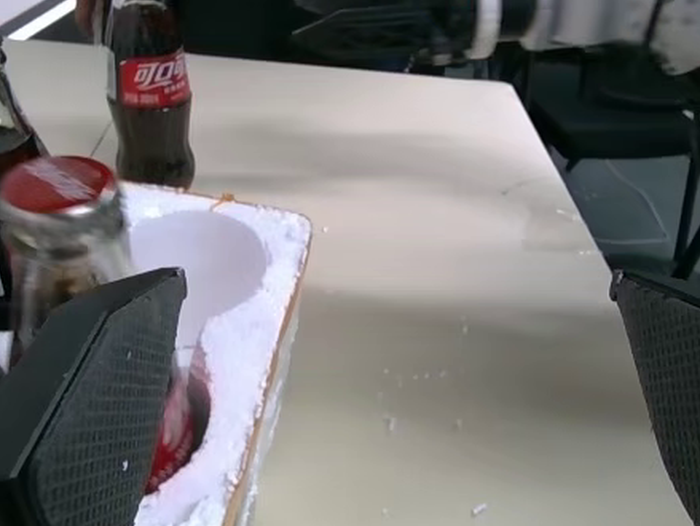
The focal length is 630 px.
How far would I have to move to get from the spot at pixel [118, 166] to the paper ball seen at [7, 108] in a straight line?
The camera can't see the paper ball from here.
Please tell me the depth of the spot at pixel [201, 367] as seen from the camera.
about 8.6 in
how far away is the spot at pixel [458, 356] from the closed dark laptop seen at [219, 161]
I can't see the closed dark laptop here.
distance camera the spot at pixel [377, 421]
about 12.9 in
